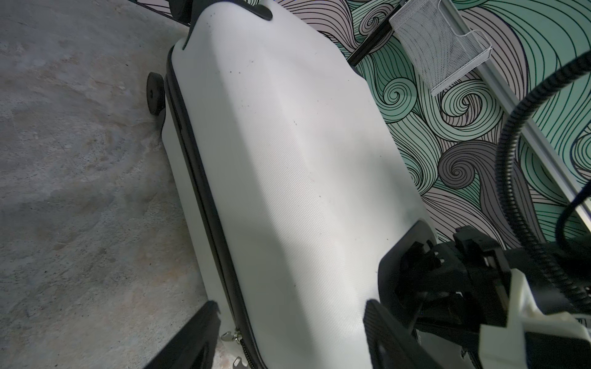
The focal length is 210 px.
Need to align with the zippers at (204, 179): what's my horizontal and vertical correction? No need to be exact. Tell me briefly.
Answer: 7 cm to the left and 1 cm up.
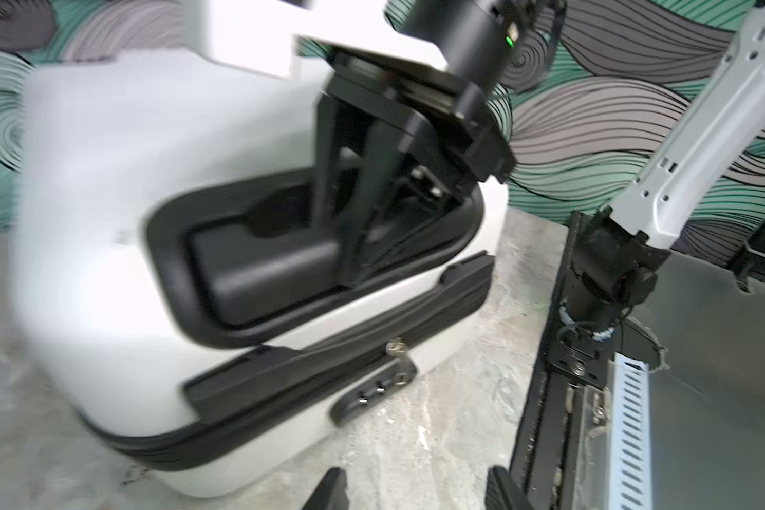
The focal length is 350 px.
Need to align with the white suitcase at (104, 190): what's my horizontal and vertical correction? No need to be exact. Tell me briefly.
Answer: 16 cm to the left and 5 cm up.
